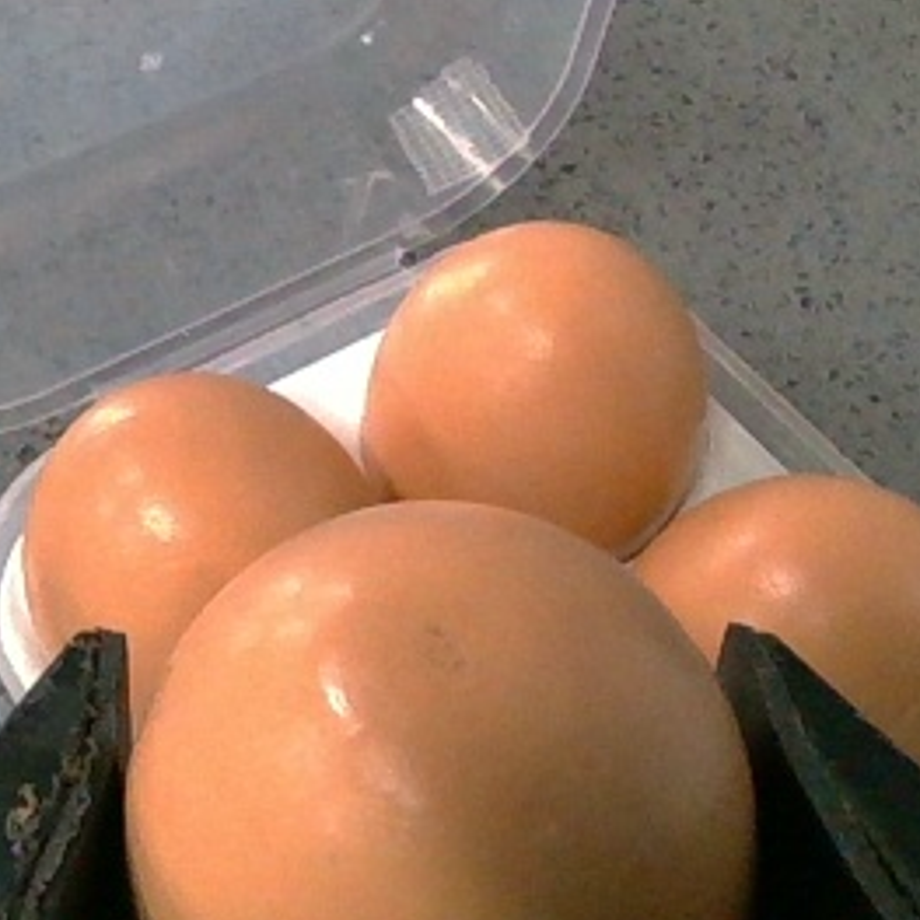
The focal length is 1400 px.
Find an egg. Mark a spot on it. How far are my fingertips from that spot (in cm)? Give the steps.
Where the fingertips would meet: pixel (388, 683), depth ≈ 10.0 cm
Egg: pixel (442, 774), depth ≈ 7.5 cm
Ahead = object depth - fingertip depth = 7.5 - 10.0 = -2.5 cm
Right of the fingertips ≈ 0.1 cm
Down from the fingertips ≈ -0.1 cm
Total distance = sqrt(ahead^2 + right^2 + down^2) = sqrt((-2.5)^2 + 0.1^2 + (-0.1)^2) = 2.5 cm
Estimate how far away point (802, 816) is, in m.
0.079
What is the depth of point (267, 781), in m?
0.077
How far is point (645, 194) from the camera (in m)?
0.258
